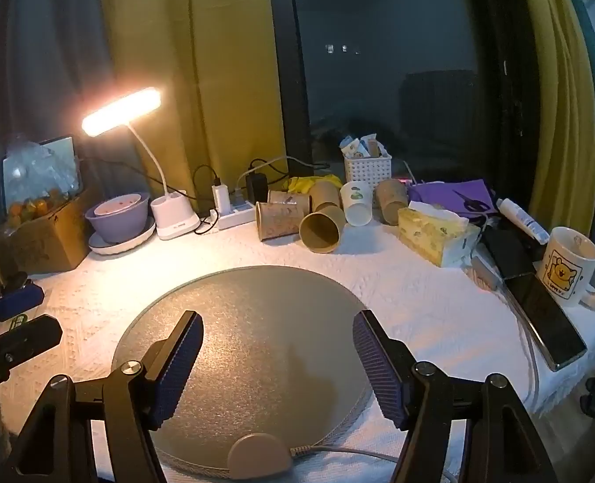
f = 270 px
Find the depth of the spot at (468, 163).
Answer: 935mm
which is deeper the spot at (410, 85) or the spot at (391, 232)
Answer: the spot at (410, 85)
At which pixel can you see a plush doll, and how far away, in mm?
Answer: not in the image
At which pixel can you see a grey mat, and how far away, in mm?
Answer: (246, 350), 278mm
